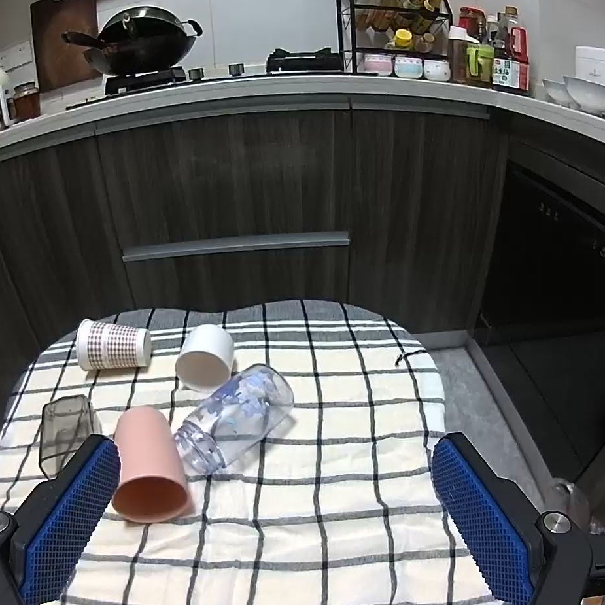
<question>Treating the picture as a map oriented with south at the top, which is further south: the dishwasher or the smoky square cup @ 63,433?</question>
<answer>The dishwasher</answer>
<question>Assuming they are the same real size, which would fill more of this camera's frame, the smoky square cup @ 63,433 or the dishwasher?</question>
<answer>The smoky square cup</answer>
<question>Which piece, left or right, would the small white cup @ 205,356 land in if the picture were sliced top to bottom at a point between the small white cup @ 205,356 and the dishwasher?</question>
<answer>Left</answer>
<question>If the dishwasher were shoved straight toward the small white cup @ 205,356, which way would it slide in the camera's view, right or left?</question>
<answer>Left</answer>
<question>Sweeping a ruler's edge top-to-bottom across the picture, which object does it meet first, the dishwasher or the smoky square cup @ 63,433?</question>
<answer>The dishwasher</answer>
